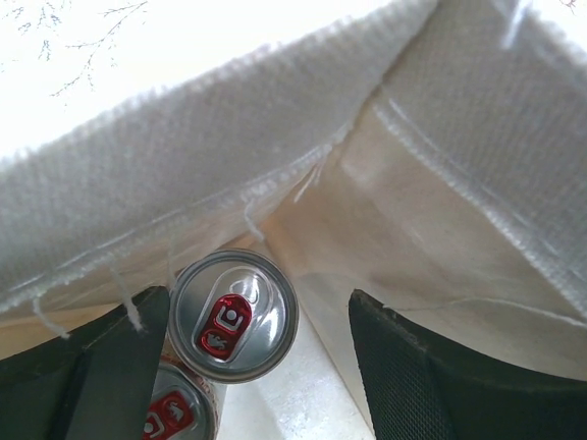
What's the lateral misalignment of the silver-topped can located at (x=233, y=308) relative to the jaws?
Left: 0.8 cm
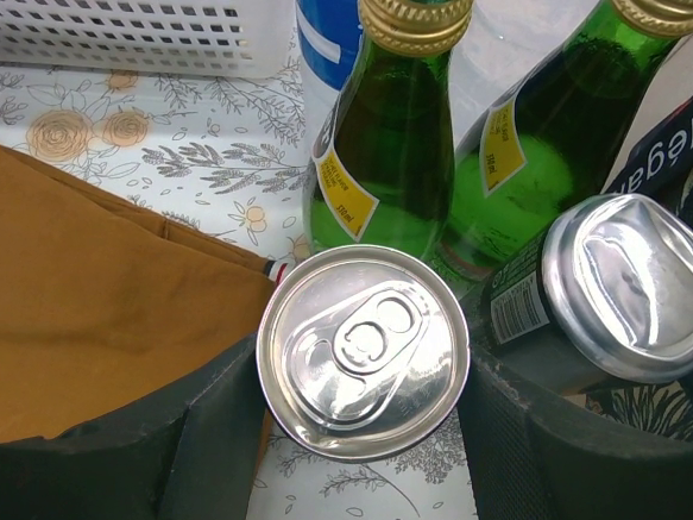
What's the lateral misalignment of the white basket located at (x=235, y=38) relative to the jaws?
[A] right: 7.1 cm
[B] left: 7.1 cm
B
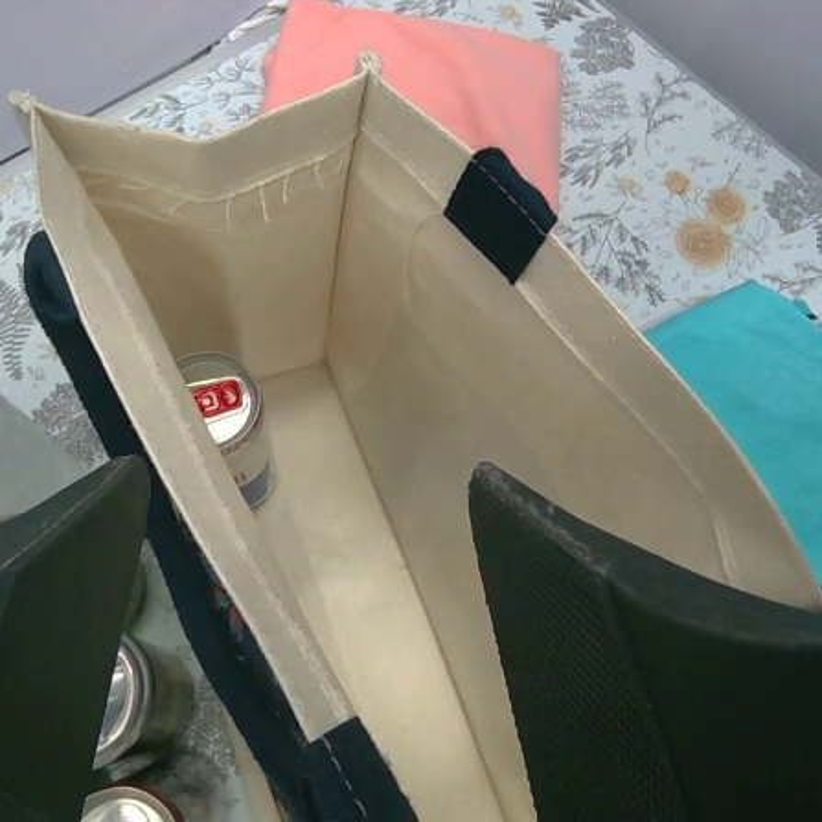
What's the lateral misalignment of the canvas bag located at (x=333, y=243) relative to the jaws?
Right: 1.2 cm
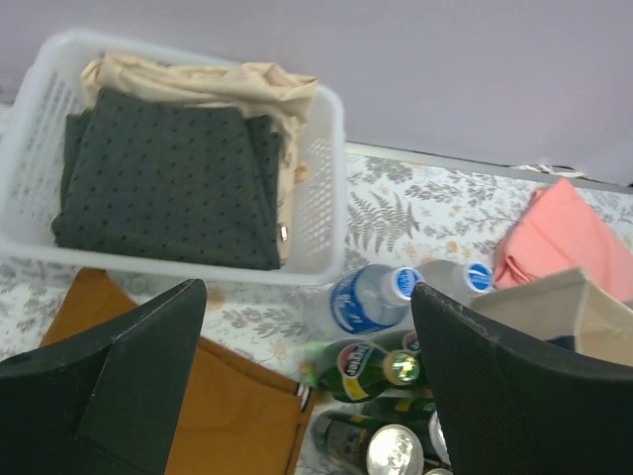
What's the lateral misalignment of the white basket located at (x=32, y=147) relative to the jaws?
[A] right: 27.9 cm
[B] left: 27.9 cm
B
